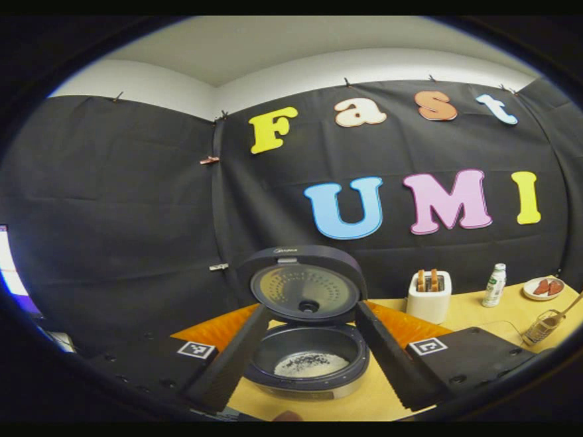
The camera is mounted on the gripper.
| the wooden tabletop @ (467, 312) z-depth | 479mm |
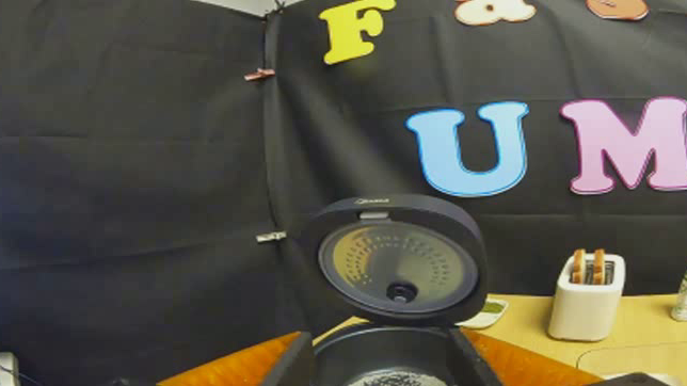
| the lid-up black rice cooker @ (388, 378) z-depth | 439mm |
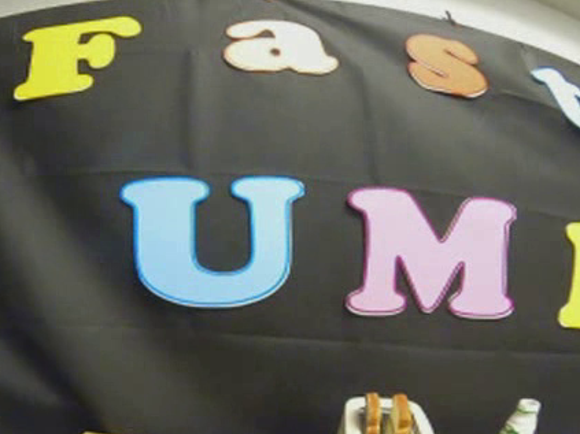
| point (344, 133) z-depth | 863mm |
